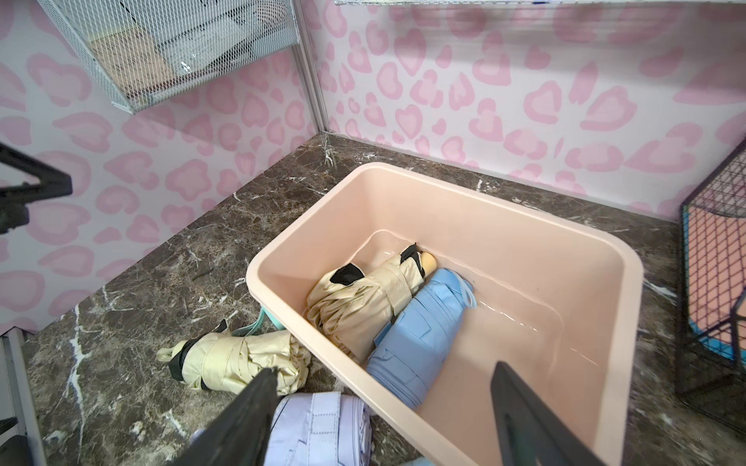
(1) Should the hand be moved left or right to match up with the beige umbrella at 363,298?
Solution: The lateral correction needed for the beige umbrella at 363,298 is to the left.
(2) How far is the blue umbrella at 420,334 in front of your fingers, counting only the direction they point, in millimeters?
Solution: To be level with the blue umbrella at 420,334, the gripper must still advance 150 millimeters.
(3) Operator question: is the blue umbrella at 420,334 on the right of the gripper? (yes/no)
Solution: Yes
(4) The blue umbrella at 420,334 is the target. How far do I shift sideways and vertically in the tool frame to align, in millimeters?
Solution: The in-plane displacement from the gripper axis to the blue umbrella at 420,334 amounts to 49 millimeters to the right and 133 millimeters down.
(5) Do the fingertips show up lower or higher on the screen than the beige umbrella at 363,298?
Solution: In the photo, the fingertips appear lower than the beige umbrella at 363,298.
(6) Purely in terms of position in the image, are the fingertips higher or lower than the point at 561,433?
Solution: In the image, the fingertips appear higher than the point at 561,433.
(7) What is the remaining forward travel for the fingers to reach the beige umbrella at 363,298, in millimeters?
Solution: Looking down the gripper's axis, the fingertips are behind the beige umbrella at 363,298 by 172 millimeters.
